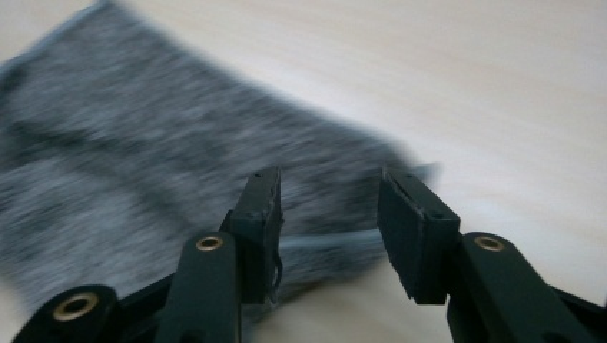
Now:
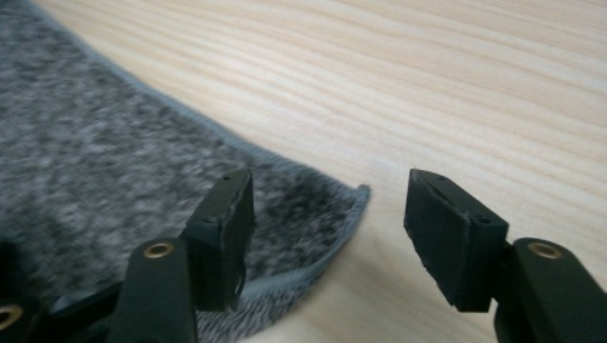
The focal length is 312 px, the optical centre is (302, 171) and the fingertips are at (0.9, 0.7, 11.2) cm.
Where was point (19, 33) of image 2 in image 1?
[117, 36]
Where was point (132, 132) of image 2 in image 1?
[232, 118]
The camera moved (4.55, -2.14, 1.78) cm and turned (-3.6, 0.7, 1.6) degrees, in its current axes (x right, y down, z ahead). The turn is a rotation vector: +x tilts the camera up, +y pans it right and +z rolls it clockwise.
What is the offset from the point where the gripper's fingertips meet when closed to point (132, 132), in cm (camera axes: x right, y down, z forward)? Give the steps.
In image 1: (232, 118)
Lens distortion: small
With the camera's turn undone = (232, 118) rotated by (3.6, -0.7, -1.6) degrees = (225, 99)
Parallax in x = 225 - 132 = 93 px
Pixels from centre = 225 - 302 = -77 px
Depth = (focal length * move right - pixels from centre * move ahead) / parallax = (312 * 4.55 - (-77) * 1.78) / 93 = (1419.6 - (-137.06)) / 93 = 1556.66 / 93 = 16.7 cm
Right of the camera = (x - centre x) * depth / focal length = (132 - 302) * 16.7 / 312 = -9.1 cm
Down from the camera = (y - centre y) * depth / focal length = (132 - 171) * 16.7 / 312 = -2.1 cm
From the fingertips = (right, down, depth) - fingertips = (-9.1, -2.1, 16.7) - (0.9, 0.7, 11.2) = (-10.0, -2.8, 5.5) cm
Between the fingers? no
